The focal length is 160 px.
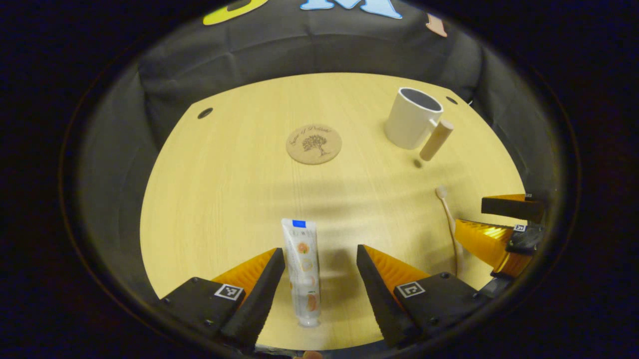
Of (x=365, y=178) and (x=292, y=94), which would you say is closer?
(x=365, y=178)

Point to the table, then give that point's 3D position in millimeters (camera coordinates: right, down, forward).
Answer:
(209,199), at (-179, 29, 217)

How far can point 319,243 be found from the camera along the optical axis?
0.601ft

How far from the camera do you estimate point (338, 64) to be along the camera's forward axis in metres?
0.437

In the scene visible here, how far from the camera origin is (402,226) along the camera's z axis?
192mm

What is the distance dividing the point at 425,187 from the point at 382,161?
8.6 centimetres

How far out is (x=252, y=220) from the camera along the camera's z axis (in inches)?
7.95

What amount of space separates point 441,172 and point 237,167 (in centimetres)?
35.8

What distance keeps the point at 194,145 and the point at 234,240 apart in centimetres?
27.6

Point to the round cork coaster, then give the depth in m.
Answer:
(314, 144), 0.259 m

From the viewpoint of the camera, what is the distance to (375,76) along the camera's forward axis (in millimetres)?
412

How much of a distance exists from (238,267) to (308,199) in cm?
13.5

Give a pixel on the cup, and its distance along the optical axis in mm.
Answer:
(412, 120), 194 mm

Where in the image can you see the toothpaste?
(303, 269)

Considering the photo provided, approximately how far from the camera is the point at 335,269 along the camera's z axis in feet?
0.547

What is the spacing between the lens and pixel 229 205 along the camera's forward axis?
0.213 metres

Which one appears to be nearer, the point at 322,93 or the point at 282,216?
the point at 282,216

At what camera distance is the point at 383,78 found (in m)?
0.407

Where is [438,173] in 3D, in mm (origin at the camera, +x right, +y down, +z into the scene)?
(208, -21, 223)

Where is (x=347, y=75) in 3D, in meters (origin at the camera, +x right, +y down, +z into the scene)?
(0.096, -0.418, 0.413)

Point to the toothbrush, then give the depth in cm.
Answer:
(451,224), 17.5 cm

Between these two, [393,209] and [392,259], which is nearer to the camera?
[392,259]
